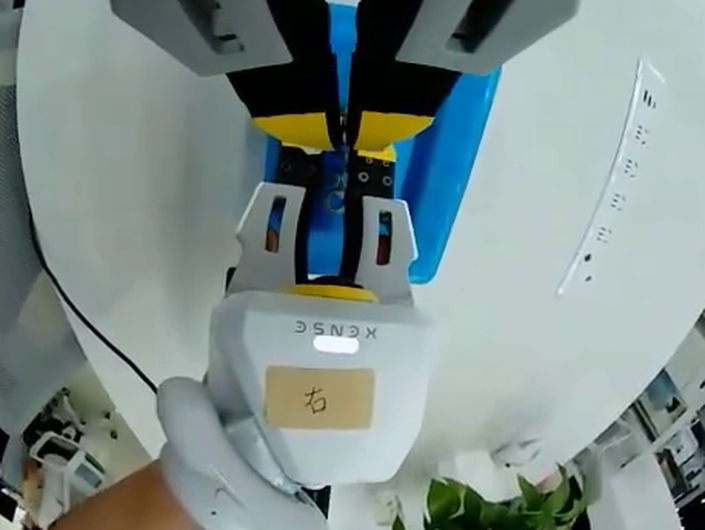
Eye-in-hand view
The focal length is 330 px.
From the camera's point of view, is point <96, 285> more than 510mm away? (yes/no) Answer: no
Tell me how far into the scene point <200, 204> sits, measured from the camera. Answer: approx. 234mm
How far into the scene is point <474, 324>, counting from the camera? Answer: approx. 334mm
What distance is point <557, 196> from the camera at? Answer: approx. 256mm
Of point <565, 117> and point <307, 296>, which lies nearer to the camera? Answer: point <307, 296>
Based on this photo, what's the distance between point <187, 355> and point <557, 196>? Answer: approx. 415mm
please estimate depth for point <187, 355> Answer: approx. 320mm
